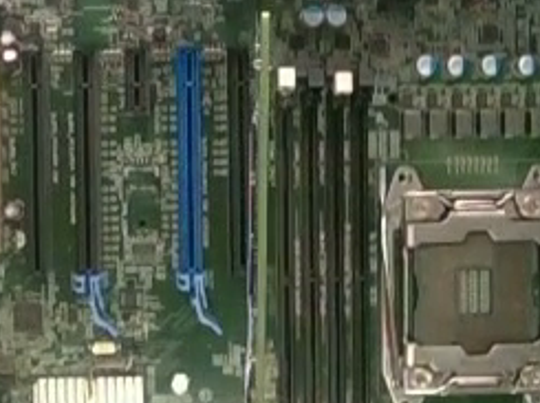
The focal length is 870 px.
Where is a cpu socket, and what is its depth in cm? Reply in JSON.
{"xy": [479, 322], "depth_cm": 35.5}
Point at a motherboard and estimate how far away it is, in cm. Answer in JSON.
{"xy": [234, 190], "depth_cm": 34.9}
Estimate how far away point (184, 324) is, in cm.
35.6
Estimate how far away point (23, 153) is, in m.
0.35
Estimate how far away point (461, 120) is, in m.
0.35
